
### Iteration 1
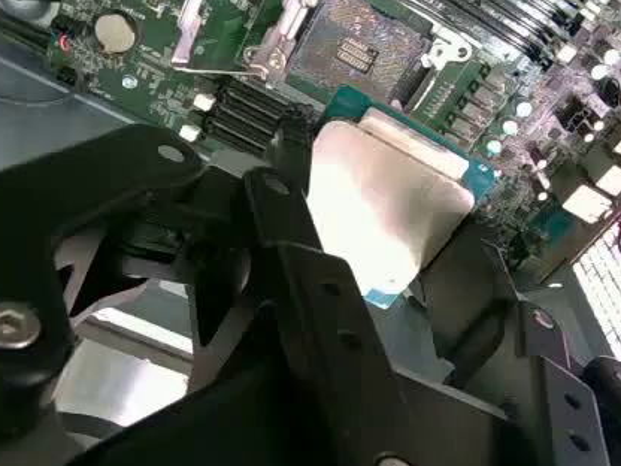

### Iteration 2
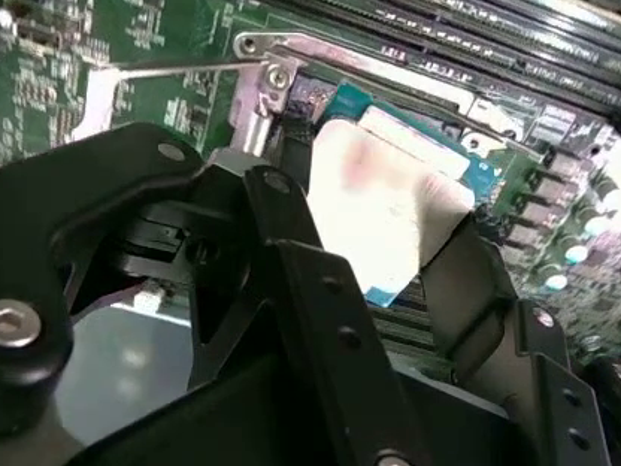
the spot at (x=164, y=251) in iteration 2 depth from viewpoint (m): 0.104
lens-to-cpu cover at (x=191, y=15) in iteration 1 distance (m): 0.251
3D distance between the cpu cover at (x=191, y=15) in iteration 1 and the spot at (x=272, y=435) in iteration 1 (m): 0.220
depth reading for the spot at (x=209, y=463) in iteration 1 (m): 0.062
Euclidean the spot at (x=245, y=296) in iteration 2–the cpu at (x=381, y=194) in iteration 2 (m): 0.060
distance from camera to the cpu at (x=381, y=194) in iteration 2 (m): 0.145
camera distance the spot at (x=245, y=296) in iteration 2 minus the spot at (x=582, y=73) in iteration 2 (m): -0.093
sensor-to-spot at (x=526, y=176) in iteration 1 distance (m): 0.344
